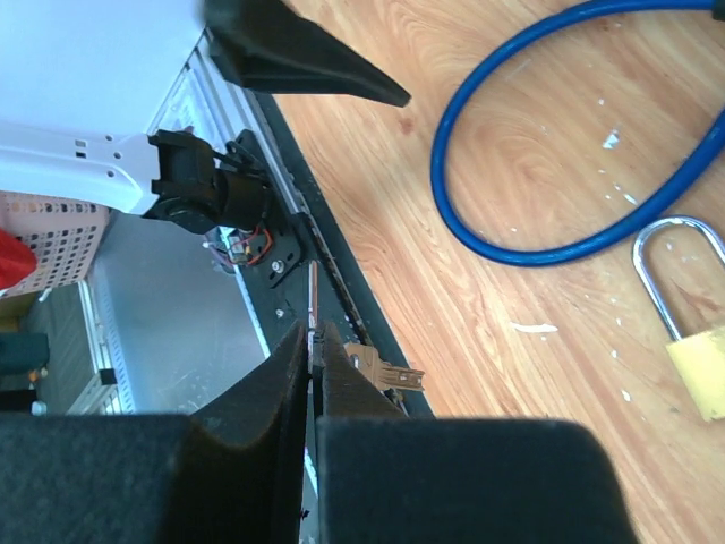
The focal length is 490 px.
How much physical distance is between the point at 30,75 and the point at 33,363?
3671 mm

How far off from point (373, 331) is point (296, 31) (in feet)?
1.05

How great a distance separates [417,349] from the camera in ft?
1.38

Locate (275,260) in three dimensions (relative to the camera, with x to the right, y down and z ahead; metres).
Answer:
(-0.097, -0.013, 0.540)

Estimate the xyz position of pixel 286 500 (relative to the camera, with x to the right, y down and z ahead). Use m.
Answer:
(-0.012, 0.034, 0.073)

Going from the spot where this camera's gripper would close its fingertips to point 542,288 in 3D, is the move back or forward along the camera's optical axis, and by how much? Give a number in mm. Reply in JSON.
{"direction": "forward", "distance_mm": 208}

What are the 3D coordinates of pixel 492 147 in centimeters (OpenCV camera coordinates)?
(10.1, -9.8, 38.8)

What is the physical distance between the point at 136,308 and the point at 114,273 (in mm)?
110

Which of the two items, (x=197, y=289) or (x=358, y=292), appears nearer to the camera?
(x=358, y=292)

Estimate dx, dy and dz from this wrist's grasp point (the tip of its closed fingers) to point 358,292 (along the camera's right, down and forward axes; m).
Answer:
(0.010, 0.002, 0.328)

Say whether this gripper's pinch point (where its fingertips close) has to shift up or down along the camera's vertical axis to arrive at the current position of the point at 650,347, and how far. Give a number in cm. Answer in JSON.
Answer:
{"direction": "down", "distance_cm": 2.8}

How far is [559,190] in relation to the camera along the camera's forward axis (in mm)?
353

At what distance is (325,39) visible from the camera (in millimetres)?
187

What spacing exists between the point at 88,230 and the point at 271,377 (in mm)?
839

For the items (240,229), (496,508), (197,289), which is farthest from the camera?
(197,289)

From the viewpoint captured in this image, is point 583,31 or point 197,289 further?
point 197,289

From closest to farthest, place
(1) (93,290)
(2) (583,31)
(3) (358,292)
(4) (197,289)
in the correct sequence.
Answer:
1. (2) (583,31)
2. (3) (358,292)
3. (4) (197,289)
4. (1) (93,290)

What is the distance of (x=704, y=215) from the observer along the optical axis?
29.7cm

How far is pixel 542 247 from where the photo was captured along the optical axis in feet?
1.18

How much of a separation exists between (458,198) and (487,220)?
3.3 cm

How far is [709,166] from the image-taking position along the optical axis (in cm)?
29.6

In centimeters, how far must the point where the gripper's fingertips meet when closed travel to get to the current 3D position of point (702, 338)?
24.4

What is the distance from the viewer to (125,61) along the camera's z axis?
2.223 feet

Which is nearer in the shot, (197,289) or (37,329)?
(197,289)

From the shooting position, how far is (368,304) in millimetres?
467

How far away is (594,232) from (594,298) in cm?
4.4

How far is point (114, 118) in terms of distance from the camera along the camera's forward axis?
748 mm
